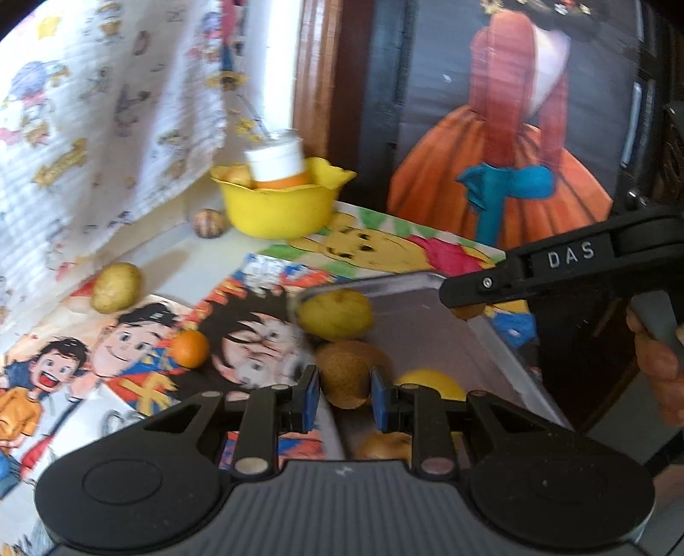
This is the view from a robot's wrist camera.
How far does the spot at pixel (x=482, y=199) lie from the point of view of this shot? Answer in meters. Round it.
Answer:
0.72 m, roughly.
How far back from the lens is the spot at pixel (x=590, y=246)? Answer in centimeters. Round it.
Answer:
Its depth is about 9 cm.
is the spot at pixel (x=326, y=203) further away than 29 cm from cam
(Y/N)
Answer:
Y
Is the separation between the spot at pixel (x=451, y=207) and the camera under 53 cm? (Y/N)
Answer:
N
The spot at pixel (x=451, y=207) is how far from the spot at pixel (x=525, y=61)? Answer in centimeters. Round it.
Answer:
Around 44 cm.
